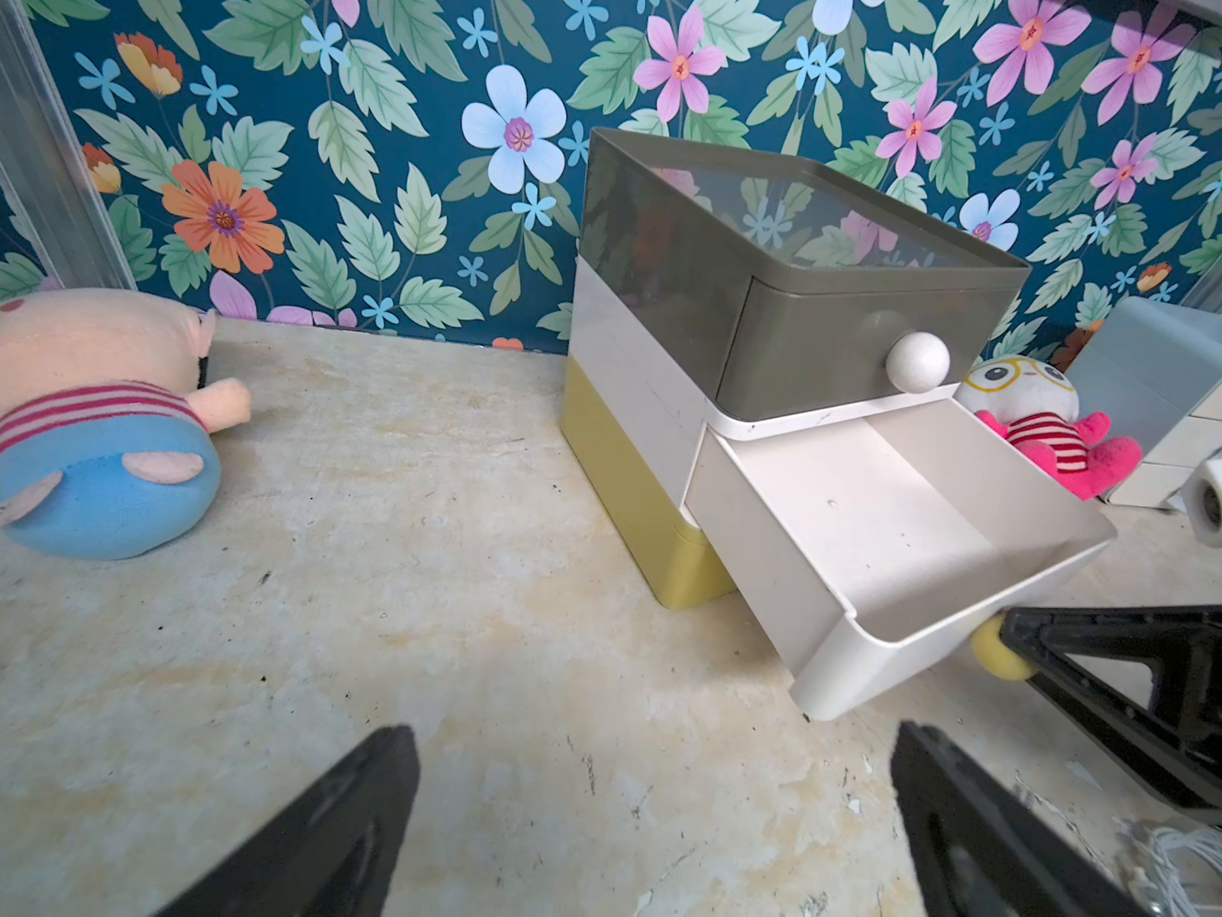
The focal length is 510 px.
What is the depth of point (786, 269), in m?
0.202
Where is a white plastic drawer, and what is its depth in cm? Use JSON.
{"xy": [1195, 437], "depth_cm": 49.9}
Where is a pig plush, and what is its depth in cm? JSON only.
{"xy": [95, 460], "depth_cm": 25.1}
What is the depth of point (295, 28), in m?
0.387
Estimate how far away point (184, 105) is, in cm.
40.4
